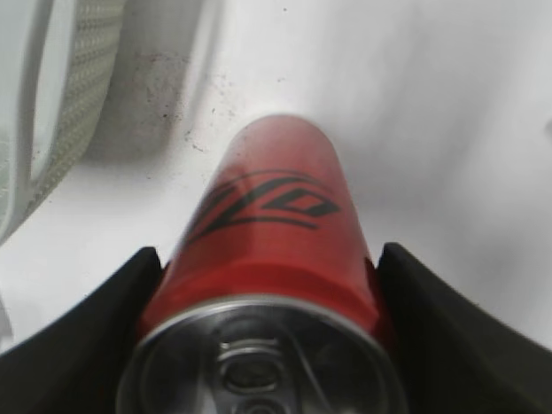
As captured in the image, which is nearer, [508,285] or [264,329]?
[264,329]

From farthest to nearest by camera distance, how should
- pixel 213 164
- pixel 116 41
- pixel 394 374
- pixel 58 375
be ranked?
1. pixel 213 164
2. pixel 116 41
3. pixel 394 374
4. pixel 58 375

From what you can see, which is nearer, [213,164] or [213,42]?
[213,42]

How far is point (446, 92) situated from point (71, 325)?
6.90 inches

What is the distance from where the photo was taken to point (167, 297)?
86mm

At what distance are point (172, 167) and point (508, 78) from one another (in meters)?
0.159

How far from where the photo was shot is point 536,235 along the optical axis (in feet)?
0.721

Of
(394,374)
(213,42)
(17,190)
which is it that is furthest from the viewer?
(213,42)

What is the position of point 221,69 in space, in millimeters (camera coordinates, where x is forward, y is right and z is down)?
(194, -25, -62)

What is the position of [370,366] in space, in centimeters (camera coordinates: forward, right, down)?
(8.5, 1.8, 3.0)

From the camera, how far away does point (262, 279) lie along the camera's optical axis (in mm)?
83

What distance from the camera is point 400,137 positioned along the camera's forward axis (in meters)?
0.203

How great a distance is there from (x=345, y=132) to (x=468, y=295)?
0.371 ft

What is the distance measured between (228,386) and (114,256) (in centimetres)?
17.0

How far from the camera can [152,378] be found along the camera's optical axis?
0.086 meters

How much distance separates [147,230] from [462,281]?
0.168 meters

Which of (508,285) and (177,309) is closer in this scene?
(177,309)

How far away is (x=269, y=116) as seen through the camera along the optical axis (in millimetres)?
200

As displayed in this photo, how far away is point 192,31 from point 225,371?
5.97 inches

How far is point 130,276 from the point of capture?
0.329 feet

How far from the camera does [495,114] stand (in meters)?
0.196

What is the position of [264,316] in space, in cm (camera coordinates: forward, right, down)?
(8.1, -0.2, 2.0)

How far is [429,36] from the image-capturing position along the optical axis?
18.4 centimetres
